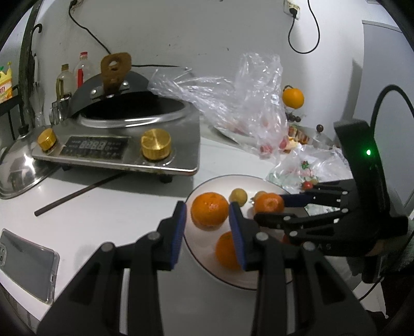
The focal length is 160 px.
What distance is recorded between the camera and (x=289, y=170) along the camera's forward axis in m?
0.310

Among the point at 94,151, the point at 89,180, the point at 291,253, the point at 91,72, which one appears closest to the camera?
the point at 291,253

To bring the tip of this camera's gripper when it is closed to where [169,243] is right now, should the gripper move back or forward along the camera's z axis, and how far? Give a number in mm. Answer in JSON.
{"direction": "back", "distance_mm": 56}

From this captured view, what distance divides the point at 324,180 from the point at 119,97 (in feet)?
1.740

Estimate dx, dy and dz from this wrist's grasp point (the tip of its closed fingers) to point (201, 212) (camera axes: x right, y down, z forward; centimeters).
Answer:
(-0.4, 1.5, 3.8)

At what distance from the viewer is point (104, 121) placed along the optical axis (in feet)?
0.750

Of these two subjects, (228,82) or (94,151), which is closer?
(94,151)

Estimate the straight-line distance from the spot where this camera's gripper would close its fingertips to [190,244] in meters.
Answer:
0.046

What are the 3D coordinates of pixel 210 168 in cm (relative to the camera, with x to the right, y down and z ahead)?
(0.9, 0.3, 31.6)

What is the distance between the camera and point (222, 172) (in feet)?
1.024

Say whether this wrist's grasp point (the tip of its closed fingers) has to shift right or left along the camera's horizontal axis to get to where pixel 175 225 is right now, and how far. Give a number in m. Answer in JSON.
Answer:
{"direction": "left", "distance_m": 0.018}

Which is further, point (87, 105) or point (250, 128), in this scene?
point (250, 128)

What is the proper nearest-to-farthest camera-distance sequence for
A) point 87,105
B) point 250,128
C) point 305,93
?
point 87,105
point 250,128
point 305,93

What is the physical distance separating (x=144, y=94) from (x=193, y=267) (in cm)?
36.7

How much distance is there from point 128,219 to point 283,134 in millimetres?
427

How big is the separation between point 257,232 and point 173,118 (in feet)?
0.849

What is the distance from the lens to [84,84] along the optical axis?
279 millimetres

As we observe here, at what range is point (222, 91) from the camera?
0.412 meters

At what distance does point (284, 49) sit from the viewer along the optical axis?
498 mm

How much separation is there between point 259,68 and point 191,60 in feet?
1.060

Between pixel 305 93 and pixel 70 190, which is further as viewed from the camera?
pixel 305 93

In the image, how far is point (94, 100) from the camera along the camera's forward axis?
0.266m

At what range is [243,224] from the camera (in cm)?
8.9

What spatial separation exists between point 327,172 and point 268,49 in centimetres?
55.0

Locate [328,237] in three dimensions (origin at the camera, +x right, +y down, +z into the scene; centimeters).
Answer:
(9.6, 5.6, 8.7)

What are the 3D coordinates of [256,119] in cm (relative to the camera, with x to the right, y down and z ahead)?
(12.5, -11.6, 36.6)

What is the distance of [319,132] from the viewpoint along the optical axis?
0.446 metres
